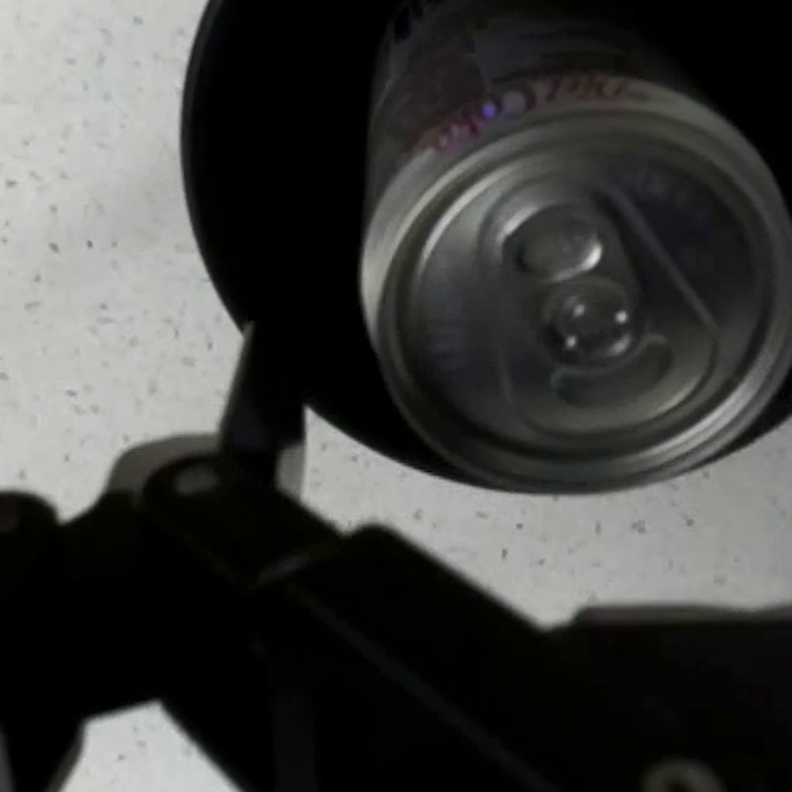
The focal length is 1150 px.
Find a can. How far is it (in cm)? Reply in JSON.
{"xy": [584, 255], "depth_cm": 13.9}
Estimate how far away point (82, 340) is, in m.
0.278
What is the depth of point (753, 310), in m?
0.142
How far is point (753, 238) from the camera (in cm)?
13.9
